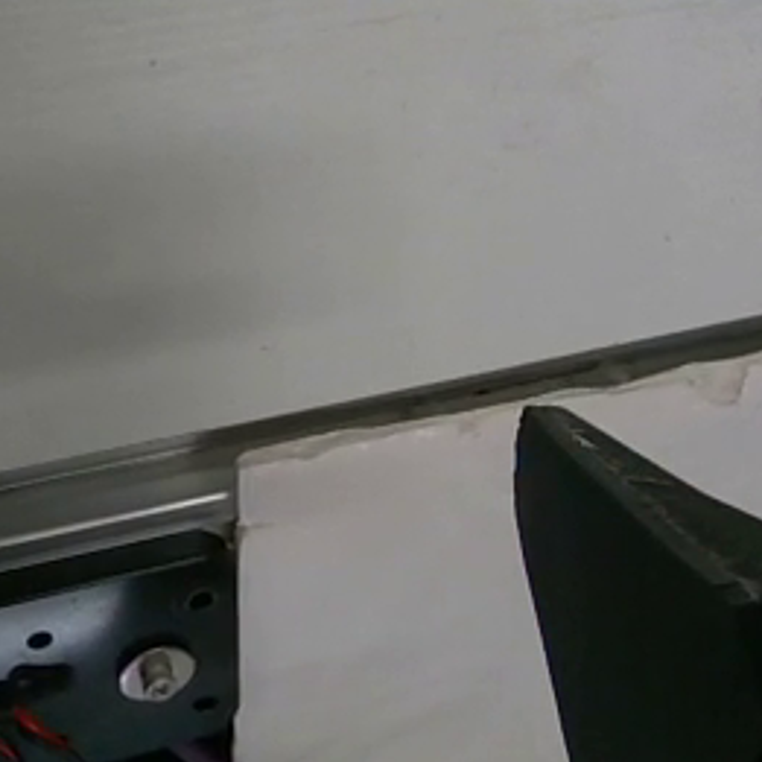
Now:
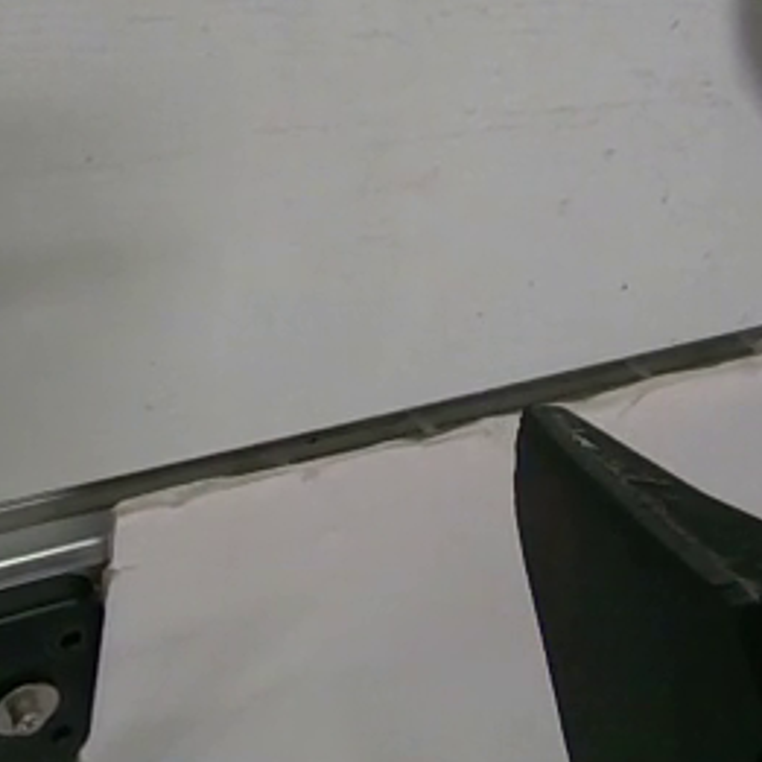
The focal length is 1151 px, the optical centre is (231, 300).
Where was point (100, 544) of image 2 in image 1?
[229, 499]
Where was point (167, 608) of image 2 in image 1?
[316, 574]
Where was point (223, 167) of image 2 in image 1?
[316, 67]
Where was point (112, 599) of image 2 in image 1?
[245, 559]
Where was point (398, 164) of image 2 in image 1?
[537, 57]
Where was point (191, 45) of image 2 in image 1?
out of view
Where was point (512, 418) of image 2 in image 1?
[724, 364]
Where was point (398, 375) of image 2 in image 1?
[569, 311]
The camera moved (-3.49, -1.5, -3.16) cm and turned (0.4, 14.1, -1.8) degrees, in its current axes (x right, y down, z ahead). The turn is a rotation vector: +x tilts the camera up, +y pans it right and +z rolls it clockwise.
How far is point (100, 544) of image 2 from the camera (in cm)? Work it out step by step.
In image 1: (229, 499)
Lens distortion: small
Without the rotation = (229, 499) rotated by (-0.4, -14.1, 1.8) degrees = (-67, 509)
Disparity in x = -67 − 100 = -167 px
Pixels from centre = -67 − 231 = -298 px
Depth = (focal length × move right − pixels from centre × move ahead) ÷ disparity = (1151 × (-3.49) − (-298) × (-3.16)) ÷ (-167) = (-4016.99 − 941.68) ÷ (-167) = -4958.67 ÷ (-167) = 29.7 cm
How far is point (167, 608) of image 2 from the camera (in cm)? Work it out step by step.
In image 1: (316, 574)
Lens distortion: small
Without the rotation = (316, 574) rotated by (-0.4, -14.1, 1.8) degrees = (22, 584)
Disparity in x = 22 − 167 = -145 px
Pixels from centre = 22 − 231 = -209 px
Depth = (focal length × move right − pixels from centre × move ahead) ÷ disparity = (1151 × (-3.49) − (-209) × (-3.16)) ÷ (-145) = (-4016.99 − 660.44) ÷ (-145) = -4677.43 ÷ (-145) = 32.3 cm
